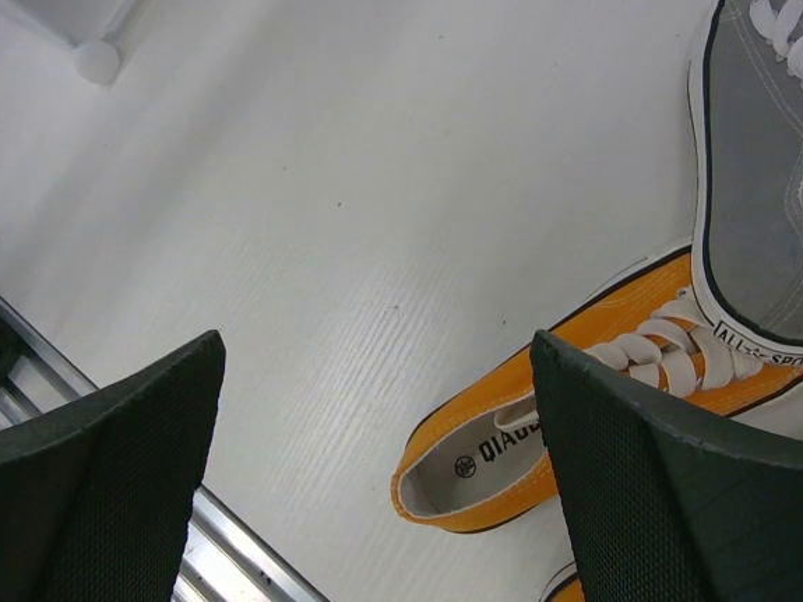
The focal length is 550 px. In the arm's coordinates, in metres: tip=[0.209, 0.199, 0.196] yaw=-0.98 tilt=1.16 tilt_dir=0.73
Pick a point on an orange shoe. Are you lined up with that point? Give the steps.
Orange shoe: pixel (475, 468)
Where the gripper would land if it went straight down: (467, 381)
Gap right in the picture ≈ 0.000 m
Gap up in the picture ≈ -0.045 m
Picture right, in the arm's axes = (cos(yaw), sin(yaw)) = (cos(-0.98), sin(-0.98)) = (0.557, -0.830)
Picture up, in the arm's axes = (-sin(yaw), cos(yaw)) = (0.830, 0.557)
Move = gap right × picture right + gap up × picture up = 0.000 × (0.557, -0.830) + (-0.045) × (0.830, 0.557) = (-0.037, -0.025) m
New position = tip + move = (0.209, 0.199) + (-0.037, -0.025) = (0.172, 0.174) m
Distance to move = √((-0.037)² + (-0.025)²) = 0.045 m
Lined up (within 0.02 m)? 0.045 ≥ 0.02, so no
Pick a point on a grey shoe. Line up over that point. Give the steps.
Grey shoe: pixel (761, 60)
Where the gripper would land if it went straight down: (467, 381)
Gap right in the picture ≈ 0.153 m
Gap up in the picture ≈ 0.143 m
Picture right, in the arm's axes = (cos(yaw), sin(yaw)) = (cos(-0.98), sin(-0.98)) = (0.557, -0.830)
Picture up, in the arm's axes = (-sin(yaw), cos(yaw)) = (0.830, 0.557)
Move = gap right × picture right + gap up × picture up = 0.153 × (0.557, -0.830) + 0.143 × (0.830, 0.557) = (0.204, -0.047) m
New position = tip + move = (0.209, 0.199) + (0.204, -0.047) = (0.413, 0.152) m
Distance to move = √(0.204² + (-0.047)²) = 0.209 m
Lined up already (within 0.02 m)? 0.209 ≥ 0.02, so no
